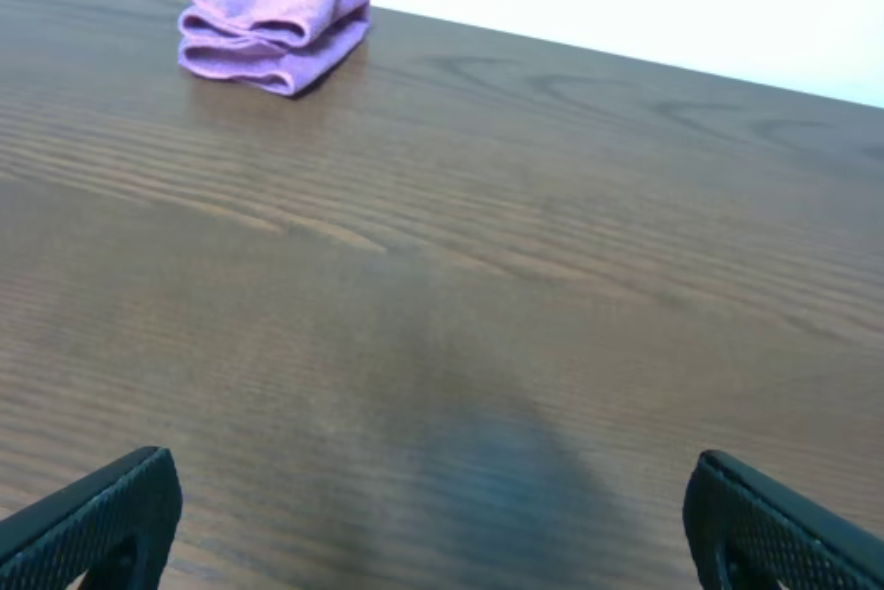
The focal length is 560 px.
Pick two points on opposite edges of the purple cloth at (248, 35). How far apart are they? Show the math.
Physical span ≈ 15.1 cm
Edges: (183, 35), (363, 35)
Span in pixels = 363 − 183 = 180 px
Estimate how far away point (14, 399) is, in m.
0.23
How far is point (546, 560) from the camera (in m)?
0.22
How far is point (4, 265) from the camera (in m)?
0.28
